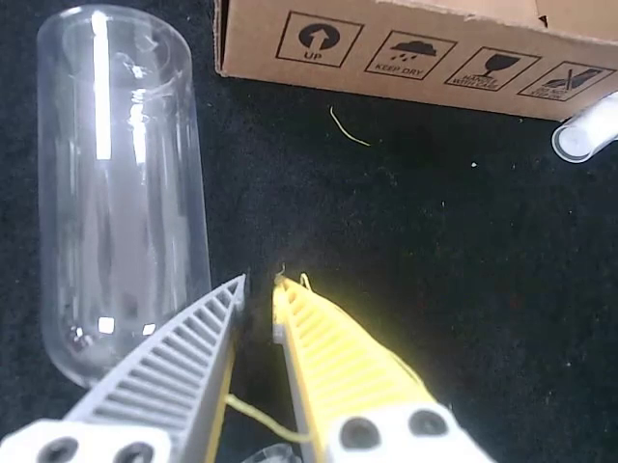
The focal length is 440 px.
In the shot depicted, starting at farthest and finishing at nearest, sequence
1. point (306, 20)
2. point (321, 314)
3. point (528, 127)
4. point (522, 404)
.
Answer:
point (528, 127)
point (522, 404)
point (306, 20)
point (321, 314)

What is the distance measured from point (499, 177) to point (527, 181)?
1.3 centimetres

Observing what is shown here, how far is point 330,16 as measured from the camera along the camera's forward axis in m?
0.130

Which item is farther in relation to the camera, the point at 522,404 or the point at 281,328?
the point at 522,404

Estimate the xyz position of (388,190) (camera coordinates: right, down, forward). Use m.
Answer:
(0.034, -0.014, 0.167)

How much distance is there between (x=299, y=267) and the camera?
6.00 inches

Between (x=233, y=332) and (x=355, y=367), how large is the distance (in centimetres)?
3.2

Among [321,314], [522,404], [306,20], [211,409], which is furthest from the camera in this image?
[522,404]

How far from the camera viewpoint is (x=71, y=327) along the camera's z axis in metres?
0.119

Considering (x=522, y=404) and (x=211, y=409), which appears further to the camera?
(x=522, y=404)

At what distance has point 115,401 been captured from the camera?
75 millimetres

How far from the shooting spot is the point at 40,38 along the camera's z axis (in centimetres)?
14.7

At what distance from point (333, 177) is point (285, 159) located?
0.76 inches

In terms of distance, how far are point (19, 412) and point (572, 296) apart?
19.4 centimetres

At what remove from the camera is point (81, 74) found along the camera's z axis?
125 mm

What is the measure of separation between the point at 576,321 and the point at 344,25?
140 millimetres

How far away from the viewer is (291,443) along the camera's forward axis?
13.7 centimetres

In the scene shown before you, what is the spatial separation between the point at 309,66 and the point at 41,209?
0.100 meters

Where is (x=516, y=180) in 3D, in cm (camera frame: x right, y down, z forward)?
(8.9, -1.9, 18.1)

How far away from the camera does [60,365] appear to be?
123 mm

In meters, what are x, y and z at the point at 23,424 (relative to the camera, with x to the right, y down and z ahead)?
(-0.078, 0.056, 0.124)

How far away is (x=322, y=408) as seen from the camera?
8.4 cm
